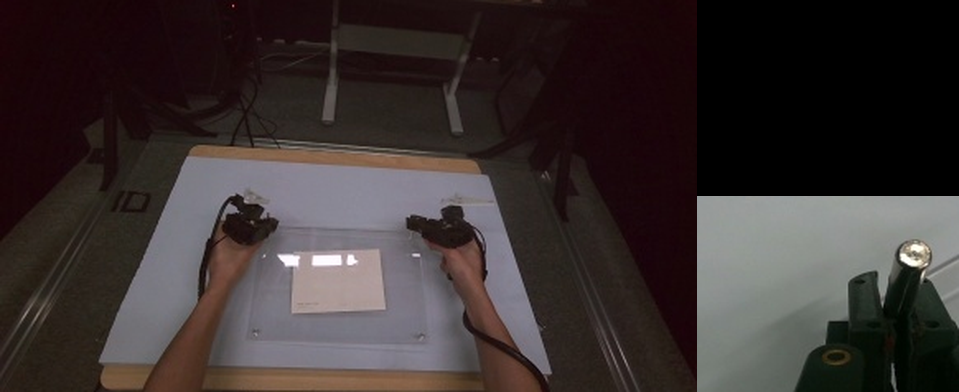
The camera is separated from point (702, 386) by 126 mm.
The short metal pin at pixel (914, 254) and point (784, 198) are 105 mm apart.
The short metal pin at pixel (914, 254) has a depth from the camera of 73 mm.
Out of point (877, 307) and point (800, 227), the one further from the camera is point (800, 227).
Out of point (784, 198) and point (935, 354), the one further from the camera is point (784, 198).
